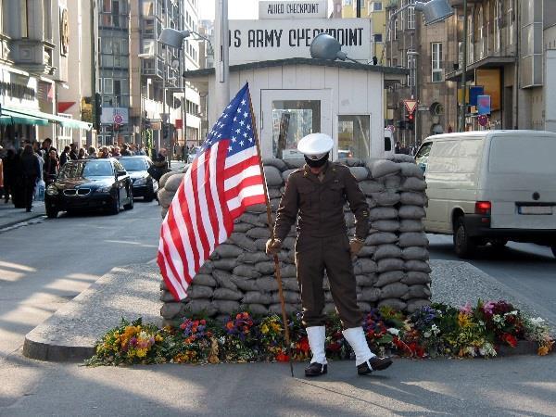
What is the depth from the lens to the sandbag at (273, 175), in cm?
971.1
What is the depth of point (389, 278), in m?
9.672
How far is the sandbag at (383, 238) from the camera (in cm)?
974.2
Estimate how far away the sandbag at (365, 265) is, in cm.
968.8
